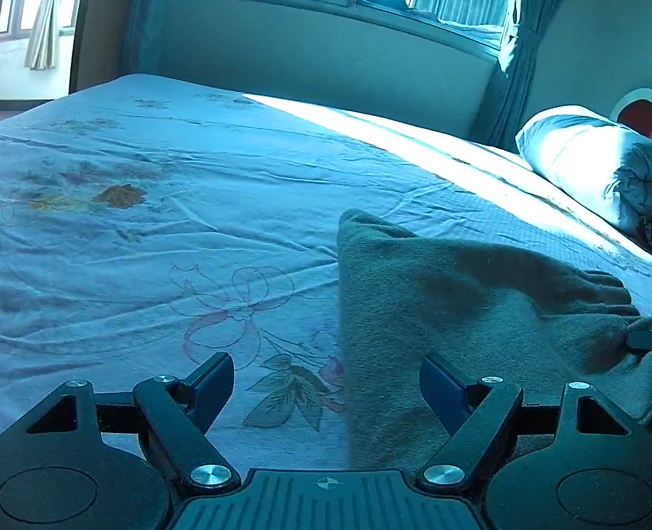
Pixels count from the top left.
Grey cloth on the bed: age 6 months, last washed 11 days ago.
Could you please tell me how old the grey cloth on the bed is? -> 6 months
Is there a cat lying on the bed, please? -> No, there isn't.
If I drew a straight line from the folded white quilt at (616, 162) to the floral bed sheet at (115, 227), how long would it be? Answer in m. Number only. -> 1.012
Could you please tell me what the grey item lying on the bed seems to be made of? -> Soft, fleecy fabric
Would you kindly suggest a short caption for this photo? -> Gripper over a sunlit floral bed
